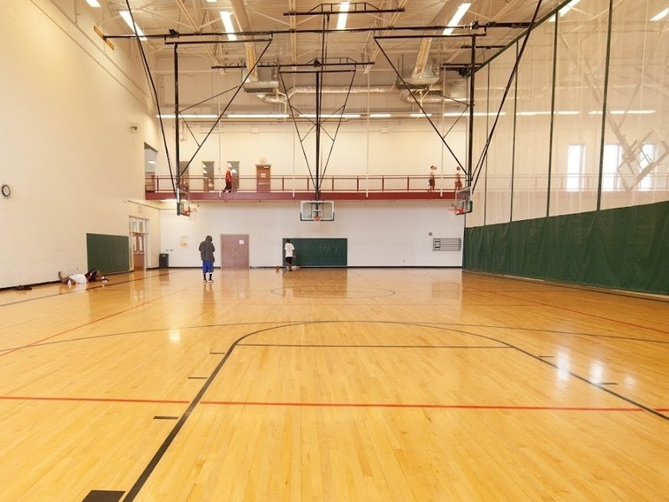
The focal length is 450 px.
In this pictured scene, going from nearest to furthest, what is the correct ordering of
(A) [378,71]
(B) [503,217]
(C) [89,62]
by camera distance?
(C) [89,62] → (B) [503,217] → (A) [378,71]

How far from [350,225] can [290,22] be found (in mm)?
10836

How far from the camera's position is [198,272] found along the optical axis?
21.5 metres

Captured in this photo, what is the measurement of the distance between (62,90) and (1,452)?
14835mm

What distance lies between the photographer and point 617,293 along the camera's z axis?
1289 cm

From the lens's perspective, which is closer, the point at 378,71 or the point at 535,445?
the point at 535,445

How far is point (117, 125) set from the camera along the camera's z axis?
1814 centimetres

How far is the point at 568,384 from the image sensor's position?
4269 mm

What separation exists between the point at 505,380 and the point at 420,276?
1542 cm

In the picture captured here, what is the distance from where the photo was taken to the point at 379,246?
980 inches

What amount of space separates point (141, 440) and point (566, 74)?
15.7 metres

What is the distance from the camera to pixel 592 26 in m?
13.6

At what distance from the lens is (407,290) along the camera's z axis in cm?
1334

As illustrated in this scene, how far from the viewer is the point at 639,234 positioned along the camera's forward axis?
11.7 m

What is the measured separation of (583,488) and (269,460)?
1640 mm

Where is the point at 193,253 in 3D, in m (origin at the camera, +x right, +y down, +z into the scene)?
(-7.93, 0.17, 23.99)

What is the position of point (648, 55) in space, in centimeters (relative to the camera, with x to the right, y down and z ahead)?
(699, -438, 1156)

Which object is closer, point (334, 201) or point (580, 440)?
point (580, 440)

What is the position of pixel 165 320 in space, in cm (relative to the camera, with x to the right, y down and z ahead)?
(-292, 120, 730)

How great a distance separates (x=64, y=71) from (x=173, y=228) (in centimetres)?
1092

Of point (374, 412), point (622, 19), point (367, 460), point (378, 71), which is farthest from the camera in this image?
point (378, 71)

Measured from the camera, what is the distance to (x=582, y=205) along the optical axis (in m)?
13.9

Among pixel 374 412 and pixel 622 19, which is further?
pixel 622 19
